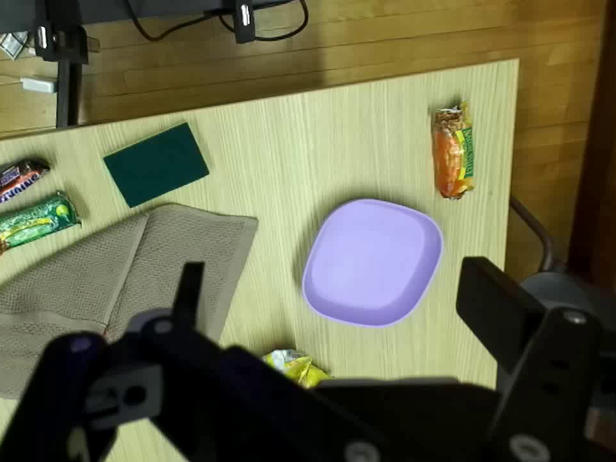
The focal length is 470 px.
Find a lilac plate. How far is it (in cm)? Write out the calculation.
Pixel: (378, 242)
Edges: (352, 323), (392, 203)
Span in the image = sqrt((392 - 352)**2 + (323 - 203)**2) = 126 px
Physical span ~ 18.2 cm
Depth = focal length * physical span / span in the image = 470 * 18.2 / 126 = 67.9 cm
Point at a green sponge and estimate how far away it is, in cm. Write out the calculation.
Pixel: (159, 164)
Edges: (116, 183), (197, 147)
Span in the image = sqrt((197 - 116)**2 + (183 - 147)**2) = 89 px
Physical span ~ 10.8 cm
Depth = focal length * physical span / span in the image = 470 * 10.8 / 89 = 57.0 cm
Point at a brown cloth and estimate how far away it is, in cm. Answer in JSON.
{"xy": [108, 280], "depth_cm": 62.5}
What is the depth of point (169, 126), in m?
0.569
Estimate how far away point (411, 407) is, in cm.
8.7
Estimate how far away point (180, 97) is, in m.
1.255
